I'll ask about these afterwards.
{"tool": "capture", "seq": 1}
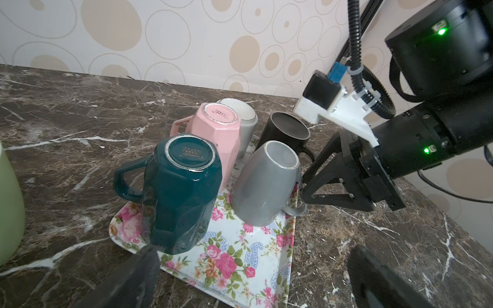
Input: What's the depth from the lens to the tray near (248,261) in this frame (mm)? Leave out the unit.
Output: 251
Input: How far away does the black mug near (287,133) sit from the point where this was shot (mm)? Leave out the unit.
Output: 320
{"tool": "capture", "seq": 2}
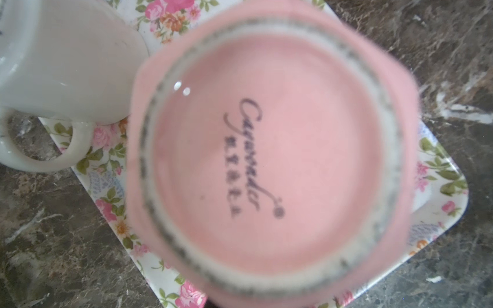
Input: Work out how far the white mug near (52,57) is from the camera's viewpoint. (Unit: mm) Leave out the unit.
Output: 93
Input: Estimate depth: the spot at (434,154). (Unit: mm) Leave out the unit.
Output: 123
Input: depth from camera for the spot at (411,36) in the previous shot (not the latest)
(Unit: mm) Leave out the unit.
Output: 150
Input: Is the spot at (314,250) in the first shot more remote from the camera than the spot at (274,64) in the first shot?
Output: No.
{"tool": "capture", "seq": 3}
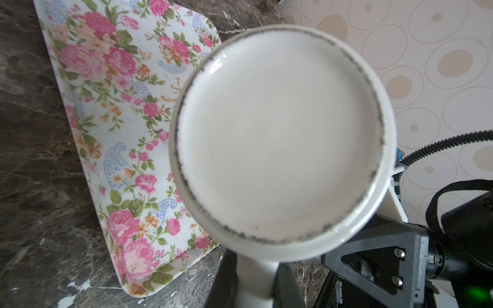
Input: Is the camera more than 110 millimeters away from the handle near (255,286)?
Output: No.
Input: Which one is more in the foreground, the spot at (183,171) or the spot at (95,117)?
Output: spot at (183,171)
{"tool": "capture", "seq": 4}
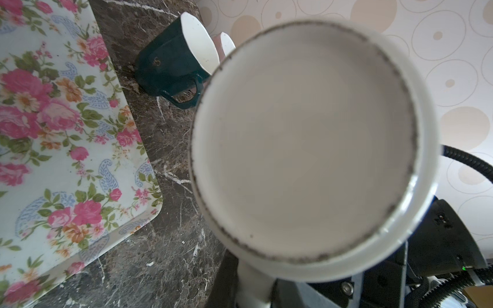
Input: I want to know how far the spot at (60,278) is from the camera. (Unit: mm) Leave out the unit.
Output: 164
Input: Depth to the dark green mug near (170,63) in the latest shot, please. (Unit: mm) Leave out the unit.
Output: 259
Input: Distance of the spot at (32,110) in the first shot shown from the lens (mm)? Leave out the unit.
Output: 307
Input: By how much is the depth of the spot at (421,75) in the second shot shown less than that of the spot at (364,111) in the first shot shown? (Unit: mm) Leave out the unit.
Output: 65
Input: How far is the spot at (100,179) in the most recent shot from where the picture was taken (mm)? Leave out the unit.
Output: 217
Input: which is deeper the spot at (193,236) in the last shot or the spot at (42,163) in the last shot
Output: spot at (193,236) in the last shot
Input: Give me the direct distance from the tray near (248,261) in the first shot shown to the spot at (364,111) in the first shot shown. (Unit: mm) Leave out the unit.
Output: 215
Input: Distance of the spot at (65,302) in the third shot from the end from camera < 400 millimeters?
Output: Yes.
